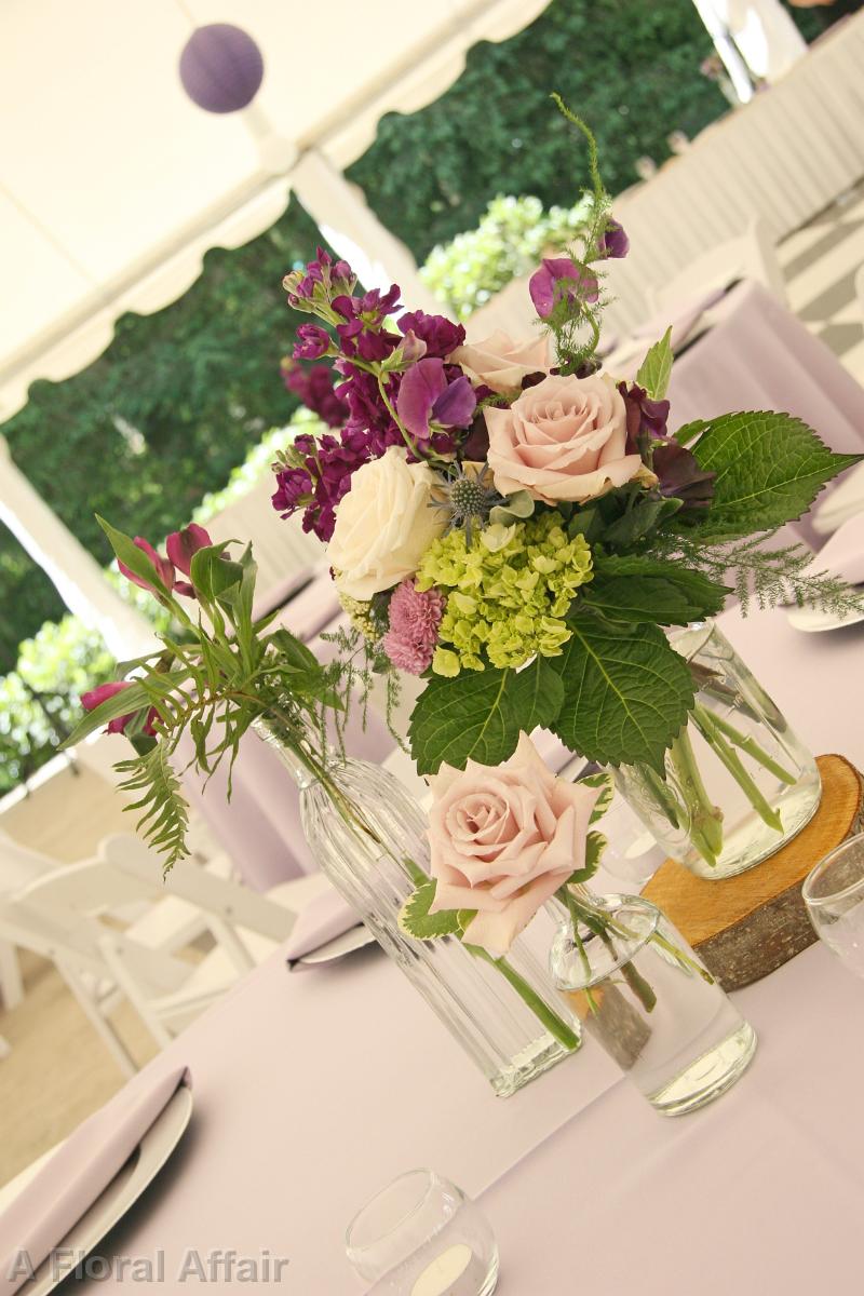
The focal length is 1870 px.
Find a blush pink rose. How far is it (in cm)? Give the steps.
Pixel: (504, 842)
Edge pixels: (470, 944), (535, 750)
Span in the image = √((535 - 470)² + (944 - 750)²) = 205 px
Real span ≈ 9.5 cm
Distance from the camera = focal length × real span / span in the image = 1870 × 9.5 / 205 = 86.7 cm
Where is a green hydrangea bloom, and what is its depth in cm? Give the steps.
Pixel: (504, 592)
Edge pixels: (432, 663), (582, 536)
Span in the image = √((582 - 432)² + (663 - 536)²) = 197 px
Real span ≈ 9.4 cm
Distance from the camera = focal length × real span / span in the image = 1870 × 9.4 / 197 = 89.2 cm
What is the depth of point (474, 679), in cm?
92.7
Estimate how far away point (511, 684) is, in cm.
92.3
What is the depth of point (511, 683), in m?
0.923
